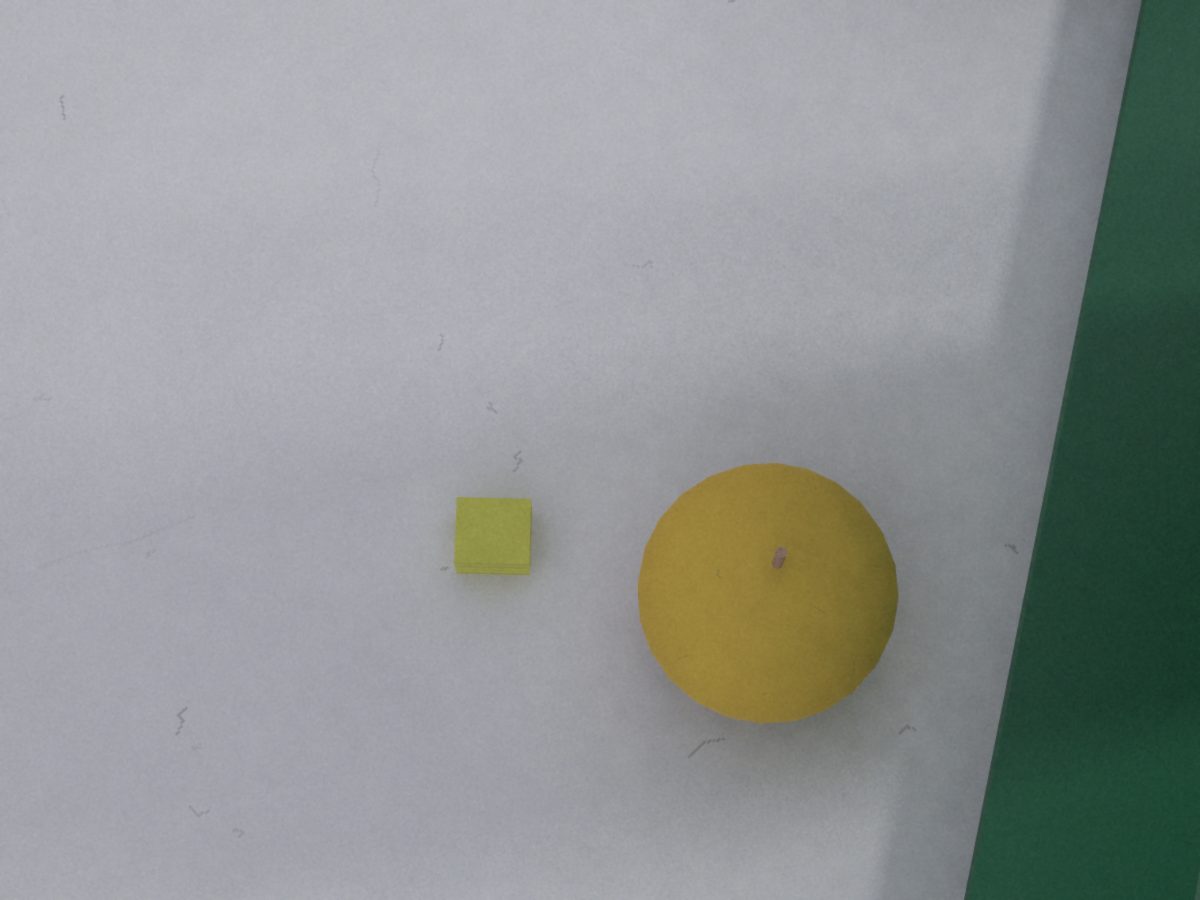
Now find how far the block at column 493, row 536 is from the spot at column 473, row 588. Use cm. 1.6 centimeters
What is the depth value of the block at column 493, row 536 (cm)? 56.0 centimeters
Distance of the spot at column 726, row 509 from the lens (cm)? 52.0 centimeters
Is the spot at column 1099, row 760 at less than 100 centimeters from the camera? yes
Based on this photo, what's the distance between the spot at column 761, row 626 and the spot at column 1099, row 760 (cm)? 9.9 centimeters
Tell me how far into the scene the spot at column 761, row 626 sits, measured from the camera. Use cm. 51.0 centimeters
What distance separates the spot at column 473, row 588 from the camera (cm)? 56.8 centimeters
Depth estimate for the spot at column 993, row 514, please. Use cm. 57.5 centimeters
